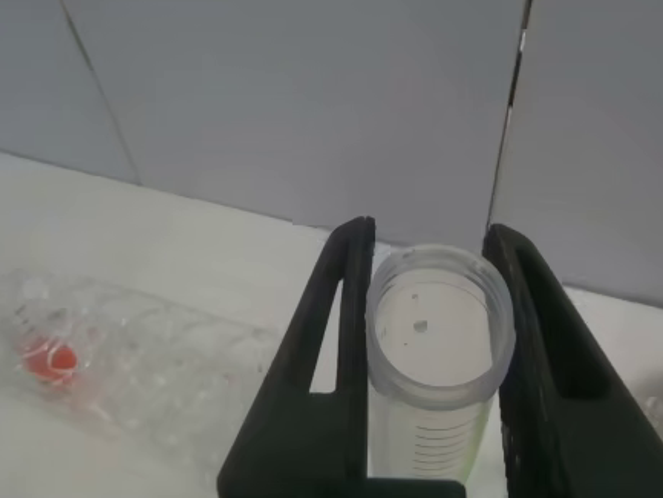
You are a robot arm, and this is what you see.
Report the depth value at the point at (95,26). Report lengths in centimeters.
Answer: 47.0 cm
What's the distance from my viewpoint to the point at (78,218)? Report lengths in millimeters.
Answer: 575 mm
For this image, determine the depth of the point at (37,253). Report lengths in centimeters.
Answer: 53.7 cm
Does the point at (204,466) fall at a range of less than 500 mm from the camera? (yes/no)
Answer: Yes
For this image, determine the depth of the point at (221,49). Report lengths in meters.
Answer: 0.429 m
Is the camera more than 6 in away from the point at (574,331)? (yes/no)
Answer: No
